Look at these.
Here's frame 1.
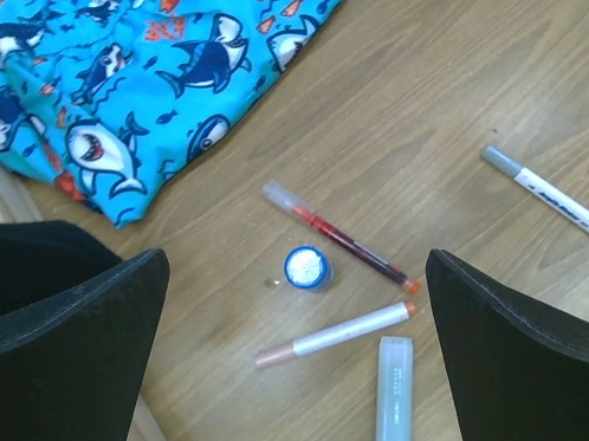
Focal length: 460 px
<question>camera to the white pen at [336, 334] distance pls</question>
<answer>roughly 33.9 cm</answer>
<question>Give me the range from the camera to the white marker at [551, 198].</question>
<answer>roughly 33.0 cm</answer>
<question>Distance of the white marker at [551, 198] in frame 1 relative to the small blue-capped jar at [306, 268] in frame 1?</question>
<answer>roughly 19.0 cm</answer>
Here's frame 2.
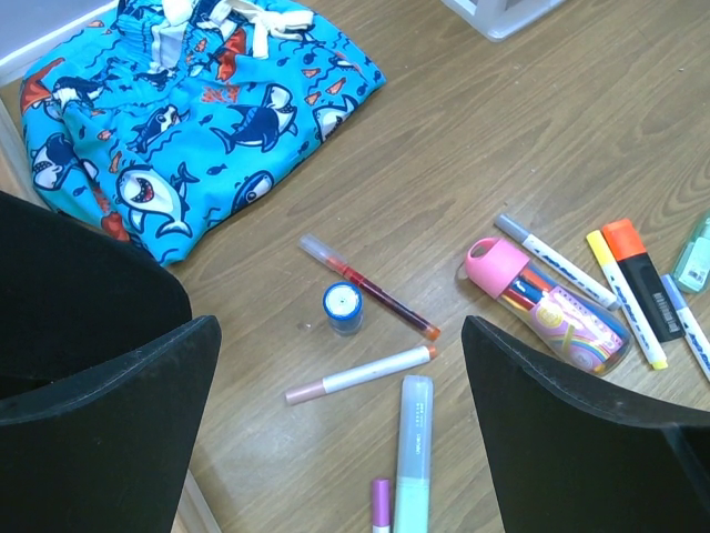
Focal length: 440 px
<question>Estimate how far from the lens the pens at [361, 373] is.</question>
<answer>roughly 34.1 cm</answer>
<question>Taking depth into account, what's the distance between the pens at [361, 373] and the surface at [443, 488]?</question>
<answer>roughly 10.4 cm</answer>
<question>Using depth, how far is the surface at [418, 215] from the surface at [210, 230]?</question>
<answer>roughly 18.8 cm</answer>
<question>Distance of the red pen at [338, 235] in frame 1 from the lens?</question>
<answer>roughly 35.2 cm</answer>
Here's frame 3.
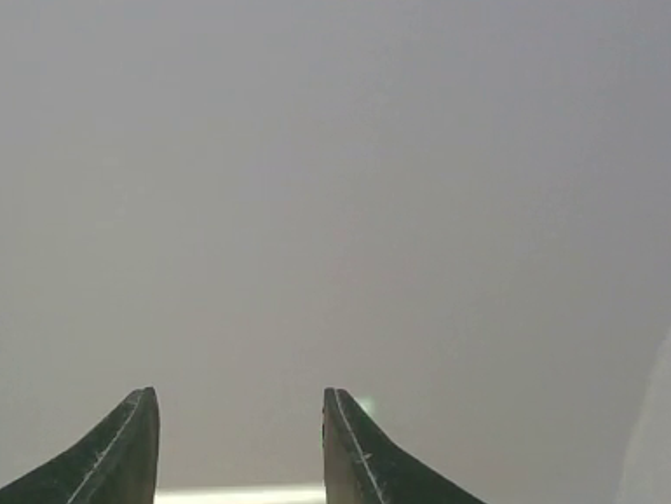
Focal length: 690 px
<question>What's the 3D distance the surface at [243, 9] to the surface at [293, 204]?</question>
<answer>roughly 12.0 cm</answer>
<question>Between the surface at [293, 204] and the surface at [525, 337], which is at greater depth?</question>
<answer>the surface at [525, 337]</answer>
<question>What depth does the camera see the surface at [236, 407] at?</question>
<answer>roughly 52.7 cm</answer>
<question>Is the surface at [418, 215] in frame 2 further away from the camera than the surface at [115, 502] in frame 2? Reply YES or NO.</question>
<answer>YES</answer>
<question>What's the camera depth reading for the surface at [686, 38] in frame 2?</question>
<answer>roughly 45.6 cm</answer>
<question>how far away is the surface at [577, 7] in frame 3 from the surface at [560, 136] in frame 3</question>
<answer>roughly 7.2 cm</answer>
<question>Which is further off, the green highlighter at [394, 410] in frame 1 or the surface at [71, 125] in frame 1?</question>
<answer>the surface at [71, 125] in frame 1</answer>
